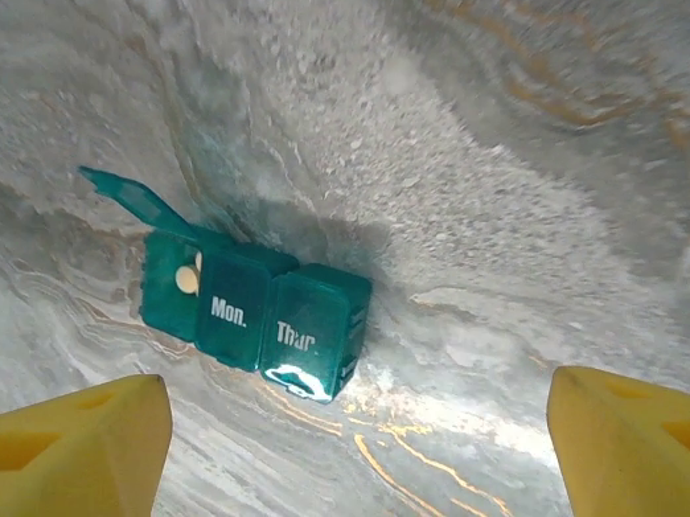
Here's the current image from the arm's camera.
Would a move to the left bring the gripper in line with the pillbox at <253, 308>?
Answer:
yes
Would a move to the left bring the gripper in line with the pale pill at <183, 277>?
Answer:
yes
Please tell me the depth of the pillbox at <253, 308> as seen from the camera.
Answer:
~0.174 m
Approach-axis distance from fingertips to the pale pill at <183, 277>, please.
Answer:
~0.097 m
